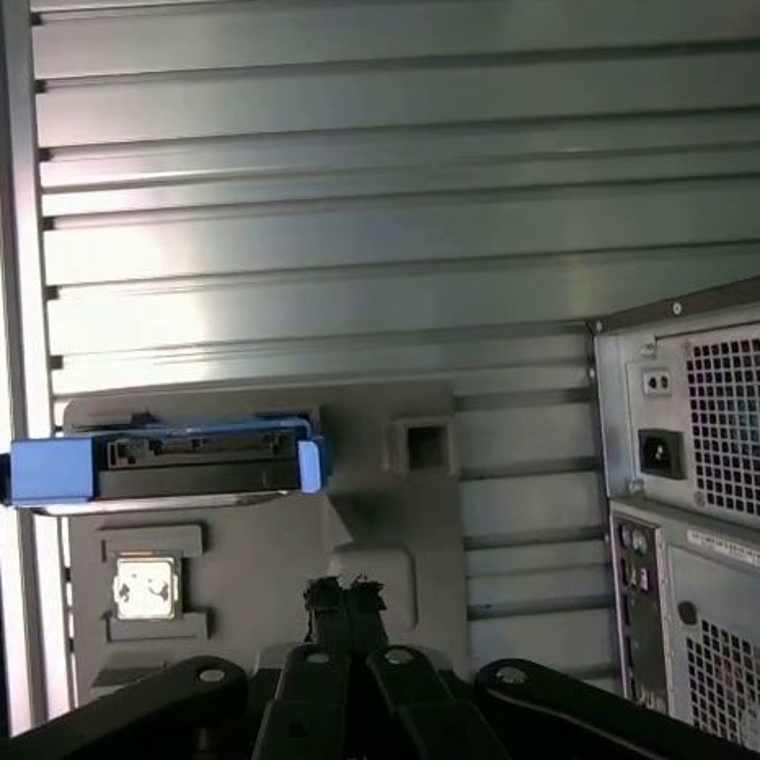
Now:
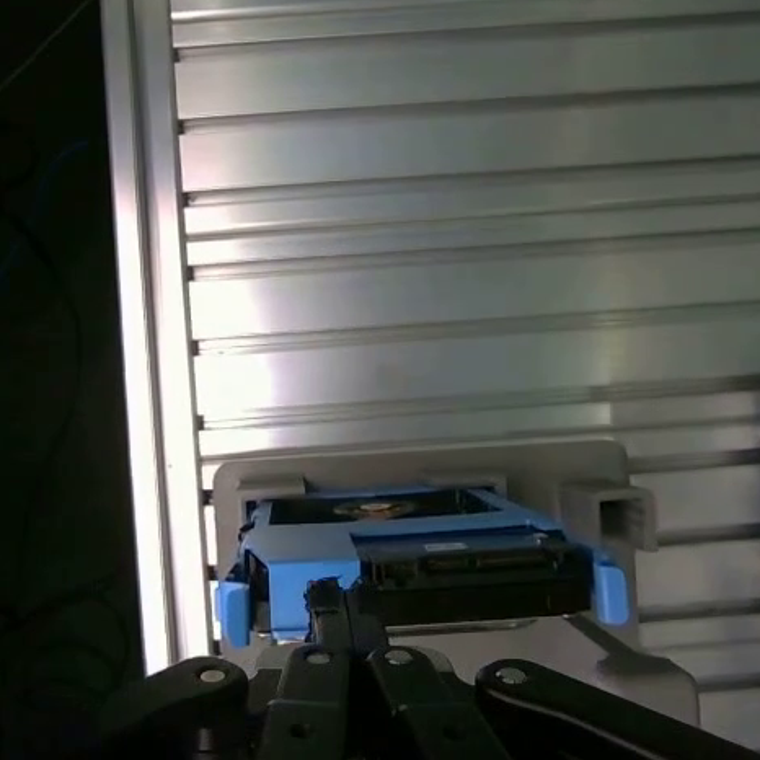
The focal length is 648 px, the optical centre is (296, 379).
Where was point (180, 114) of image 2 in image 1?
[37, 74]
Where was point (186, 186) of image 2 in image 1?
[43, 142]
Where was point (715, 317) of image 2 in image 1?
[538, 266]
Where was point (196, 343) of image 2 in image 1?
[53, 289]
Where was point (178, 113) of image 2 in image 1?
[35, 73]
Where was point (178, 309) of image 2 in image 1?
[33, 256]
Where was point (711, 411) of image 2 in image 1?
[535, 354]
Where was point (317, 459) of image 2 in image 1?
[160, 396]
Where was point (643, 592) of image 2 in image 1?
[469, 523]
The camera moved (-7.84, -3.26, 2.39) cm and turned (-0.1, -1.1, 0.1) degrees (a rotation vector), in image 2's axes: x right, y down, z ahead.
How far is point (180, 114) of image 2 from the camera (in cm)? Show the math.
Same point in image 1: (37, 74)
Lens distortion: small
Without the rotation = (37, 74) rotated by (0.1, 1.1, -0.1) degrees = (51, 75)
Parallax in x = 51 - 180 = -129 px
Pixels from centre = 51 - 296 = -245 px
Depth = (focal length × move right - pixels from centre × move ahead) / parallax = (648 × (-7.84) - (-245) × 2.39) / (-129) = (-5080.32 - (-585.55)) / (-129) = -4494.77 / (-129) = 34.8 cm
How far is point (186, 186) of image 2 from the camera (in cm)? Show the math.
Same point in image 1: (43, 142)
Lens distortion: small
Without the rotation = (43, 142) rotated by (0.1, 1.1, -0.1) degrees = (57, 143)
Parallax in x = 57 - 186 = -129 px
Pixels from centre = 57 - 296 = -239 px
Depth = (focal length × move right - pixels from centre × move ahead) / parallax = (648 × (-7.84) - (-239) × 2.39) / (-129) = (-5080.32 - (-571.21)) / (-129) = -4509.11 / (-129) = 35.0 cm
